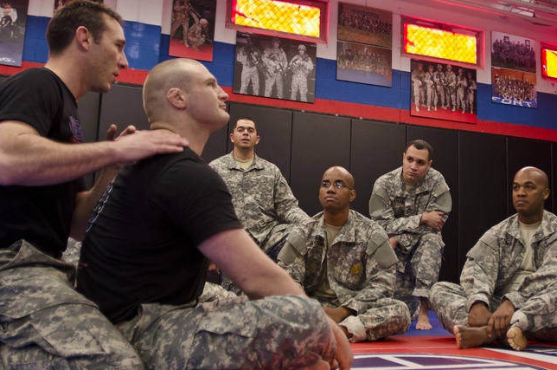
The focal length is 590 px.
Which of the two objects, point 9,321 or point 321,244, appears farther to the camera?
point 321,244

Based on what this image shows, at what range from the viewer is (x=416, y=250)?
16.4 feet

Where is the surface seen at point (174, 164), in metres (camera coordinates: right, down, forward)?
(-0.30, -0.06, 1.74)

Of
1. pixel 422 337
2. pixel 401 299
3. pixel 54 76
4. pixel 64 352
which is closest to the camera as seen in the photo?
pixel 64 352

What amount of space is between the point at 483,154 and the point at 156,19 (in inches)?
180

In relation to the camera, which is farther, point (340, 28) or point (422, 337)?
point (340, 28)

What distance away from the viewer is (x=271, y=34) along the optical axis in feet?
24.4

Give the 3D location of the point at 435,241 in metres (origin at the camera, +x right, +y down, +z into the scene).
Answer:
(1.33, 0.48, 4.92)

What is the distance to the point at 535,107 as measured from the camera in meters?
8.57

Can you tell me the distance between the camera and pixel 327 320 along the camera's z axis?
173 cm

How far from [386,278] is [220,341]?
7.24ft

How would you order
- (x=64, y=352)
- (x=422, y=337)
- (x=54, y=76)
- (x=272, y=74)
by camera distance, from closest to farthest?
1. (x=64, y=352)
2. (x=54, y=76)
3. (x=422, y=337)
4. (x=272, y=74)

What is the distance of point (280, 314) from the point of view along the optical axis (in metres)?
1.66

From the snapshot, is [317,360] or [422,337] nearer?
[317,360]

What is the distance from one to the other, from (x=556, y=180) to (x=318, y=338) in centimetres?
759

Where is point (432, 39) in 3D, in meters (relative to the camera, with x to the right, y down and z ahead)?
(2.21, -2.09, 8.22)

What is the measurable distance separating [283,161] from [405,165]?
2.13 m

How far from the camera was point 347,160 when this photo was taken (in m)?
7.25

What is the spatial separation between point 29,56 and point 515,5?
6510mm

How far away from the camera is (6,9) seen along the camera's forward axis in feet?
21.9

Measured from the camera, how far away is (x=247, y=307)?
66.4 inches

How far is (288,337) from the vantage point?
1650 mm

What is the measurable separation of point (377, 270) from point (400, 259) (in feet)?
4.49
